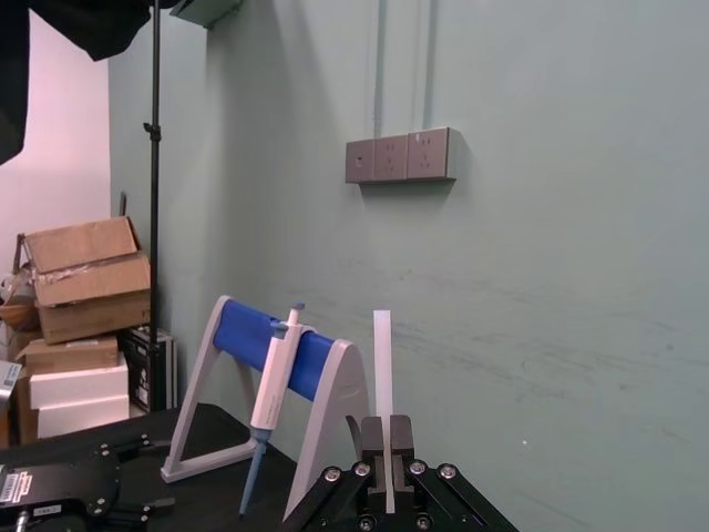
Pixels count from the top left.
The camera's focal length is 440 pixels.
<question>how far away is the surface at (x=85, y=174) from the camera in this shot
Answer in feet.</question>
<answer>7 feet.</answer>
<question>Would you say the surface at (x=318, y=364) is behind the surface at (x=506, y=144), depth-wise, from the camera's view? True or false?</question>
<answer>False.</answer>
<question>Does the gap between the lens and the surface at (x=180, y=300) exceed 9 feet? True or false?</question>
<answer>False.</answer>
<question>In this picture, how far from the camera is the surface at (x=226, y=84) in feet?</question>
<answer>4 feet.</answer>
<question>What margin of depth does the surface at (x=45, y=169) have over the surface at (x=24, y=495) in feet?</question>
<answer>6 feet.</answer>
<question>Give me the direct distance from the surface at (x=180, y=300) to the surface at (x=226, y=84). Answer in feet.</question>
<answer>3 feet.</answer>
